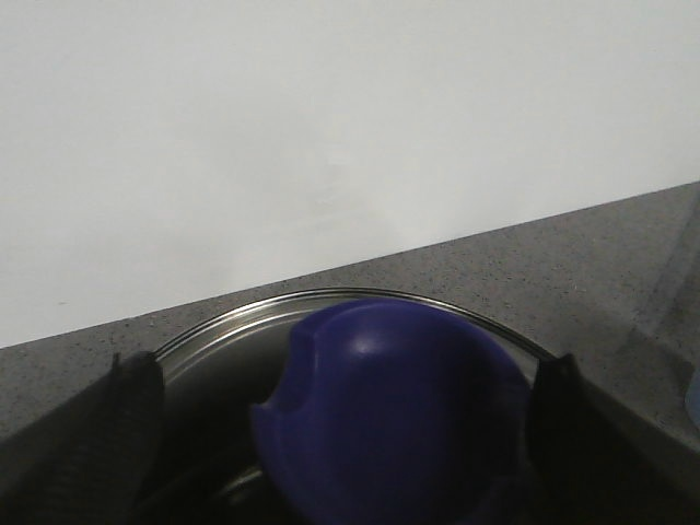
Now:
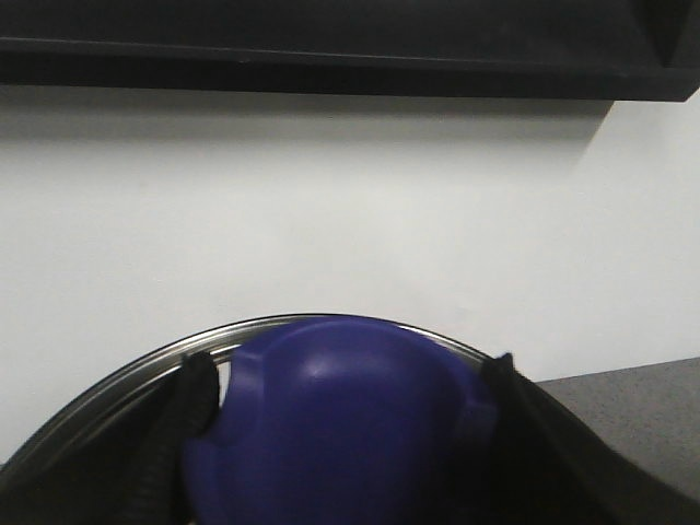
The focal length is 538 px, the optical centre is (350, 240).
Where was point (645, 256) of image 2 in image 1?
[544, 87]
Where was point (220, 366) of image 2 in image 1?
moved
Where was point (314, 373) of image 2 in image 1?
moved
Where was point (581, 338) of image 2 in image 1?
[475, 191]
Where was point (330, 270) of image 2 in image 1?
[141, 118]
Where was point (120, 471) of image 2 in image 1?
on the gripper
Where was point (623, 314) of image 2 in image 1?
[521, 160]
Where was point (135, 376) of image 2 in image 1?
moved
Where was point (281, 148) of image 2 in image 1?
out of view
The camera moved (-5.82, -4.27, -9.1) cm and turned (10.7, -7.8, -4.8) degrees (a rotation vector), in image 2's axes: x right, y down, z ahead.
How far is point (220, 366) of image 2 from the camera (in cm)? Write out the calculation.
In image 1: it moved, so can't triangulate
Estimated depth ≈ 16.5 cm
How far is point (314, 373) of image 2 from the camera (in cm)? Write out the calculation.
In image 1: it moved, so can't triangulate
Estimated depth ≈ 11.4 cm
